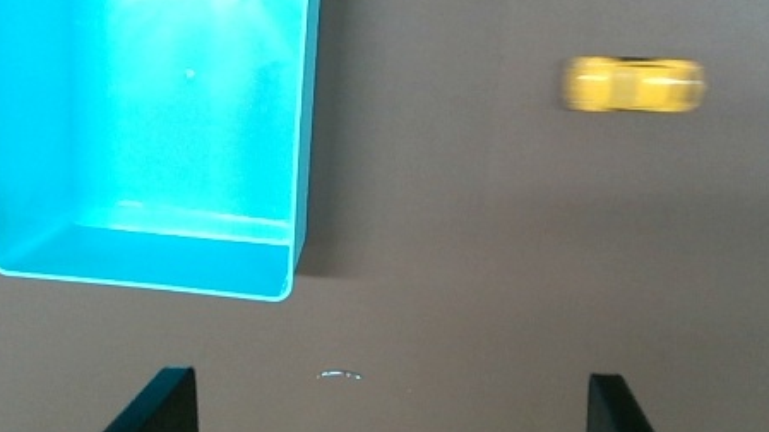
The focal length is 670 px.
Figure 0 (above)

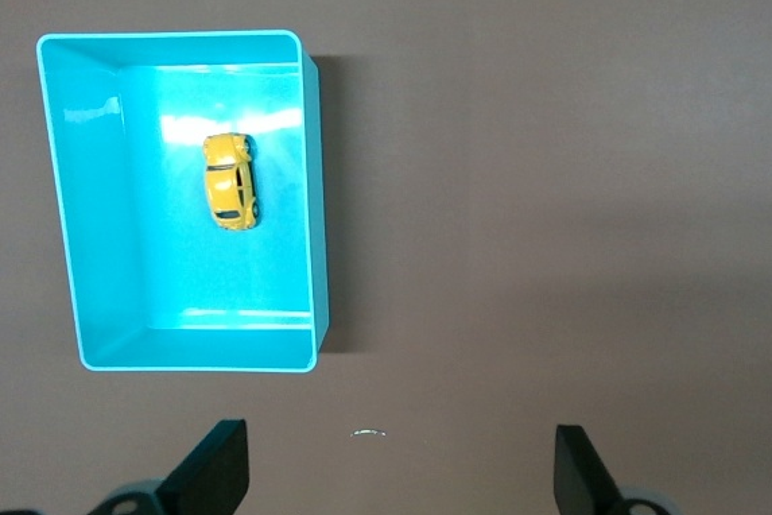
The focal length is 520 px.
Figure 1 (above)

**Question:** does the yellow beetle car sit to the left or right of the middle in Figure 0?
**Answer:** Right

